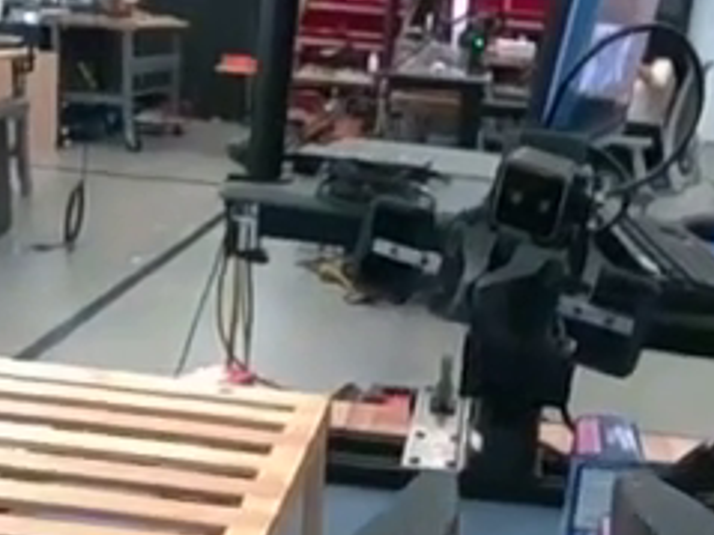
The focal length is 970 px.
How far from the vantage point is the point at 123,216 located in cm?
478.0

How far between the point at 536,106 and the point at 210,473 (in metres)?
0.696

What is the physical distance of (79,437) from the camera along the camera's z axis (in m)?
0.463

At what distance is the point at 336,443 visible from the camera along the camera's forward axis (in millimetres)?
832

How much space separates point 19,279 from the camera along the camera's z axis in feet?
12.648

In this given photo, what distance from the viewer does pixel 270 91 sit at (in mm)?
1256

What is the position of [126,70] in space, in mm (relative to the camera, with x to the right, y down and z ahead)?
(-1266, -1092, 5660)

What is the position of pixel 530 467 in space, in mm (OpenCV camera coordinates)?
(142, 163, 769)

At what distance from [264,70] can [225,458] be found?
0.869 m

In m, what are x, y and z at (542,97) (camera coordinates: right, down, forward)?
(0.199, -0.180, 1.030)

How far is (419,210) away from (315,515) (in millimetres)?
196

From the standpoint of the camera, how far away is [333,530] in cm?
71.5

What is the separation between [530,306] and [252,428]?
7.01 inches

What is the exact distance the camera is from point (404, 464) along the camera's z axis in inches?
31.11

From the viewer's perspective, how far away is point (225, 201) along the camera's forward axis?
125.0cm

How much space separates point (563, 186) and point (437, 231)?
0.082 metres

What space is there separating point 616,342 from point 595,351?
1.4cm

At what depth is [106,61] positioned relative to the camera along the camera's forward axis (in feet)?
18.791
